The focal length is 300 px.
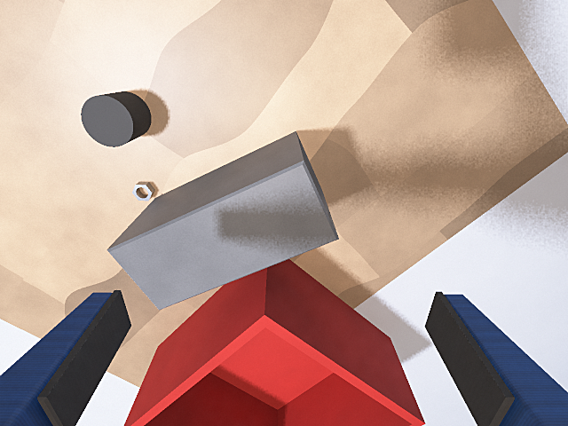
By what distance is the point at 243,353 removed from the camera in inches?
12.07

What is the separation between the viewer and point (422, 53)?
0.630 feet

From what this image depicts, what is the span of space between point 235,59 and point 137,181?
0.11m

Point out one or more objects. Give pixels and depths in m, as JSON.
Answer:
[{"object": "bin", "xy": [272, 364], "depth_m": 0.314}, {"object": "block", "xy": [226, 224], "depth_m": 0.159}, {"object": "cap", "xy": [115, 118], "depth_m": 0.179}, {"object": "nut", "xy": [141, 195], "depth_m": 0.228}]

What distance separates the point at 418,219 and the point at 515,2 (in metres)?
0.15

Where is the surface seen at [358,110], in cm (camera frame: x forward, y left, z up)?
(20.7, -5.2, 7.1)

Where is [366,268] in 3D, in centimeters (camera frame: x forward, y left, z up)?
(26.6, -7.3, -4.9)

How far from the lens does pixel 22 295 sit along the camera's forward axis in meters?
0.27

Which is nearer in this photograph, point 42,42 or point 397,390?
point 42,42

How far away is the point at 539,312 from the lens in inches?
11.52

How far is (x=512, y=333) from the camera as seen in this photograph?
0.30 meters

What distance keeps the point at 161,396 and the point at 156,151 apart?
0.581 ft

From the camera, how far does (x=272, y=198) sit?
15.2 cm

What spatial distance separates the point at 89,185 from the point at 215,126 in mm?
109

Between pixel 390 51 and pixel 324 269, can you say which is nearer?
pixel 390 51

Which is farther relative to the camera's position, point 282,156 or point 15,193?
point 15,193

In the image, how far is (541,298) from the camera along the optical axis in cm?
28.5

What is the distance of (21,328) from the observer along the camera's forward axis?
0.29m
